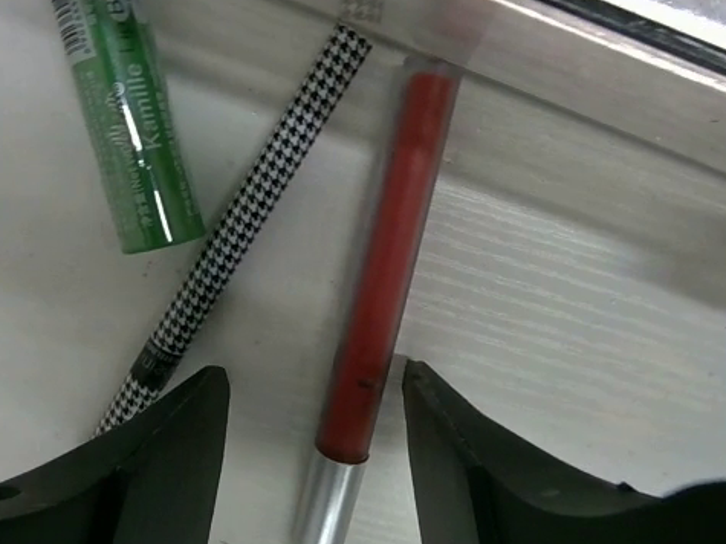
Q1. One statement says the slanted black-and-white houndstooth pencil at (249, 219) is right of the image centre; another says it is left. Which should be accepted, the second or the first?
A1. The second.

Q2. Reading the image line by line, starting at the top like a page of text, which of the short green plastic stick at (119, 97) or the slanted black-and-white houndstooth pencil at (249, 219) comes earlier?
A2. The short green plastic stick.

Q3. Which vertical edge of the frame is the closest one to the slanted black-and-white houndstooth pencil at (249, 219), left or right?
A3. Left.

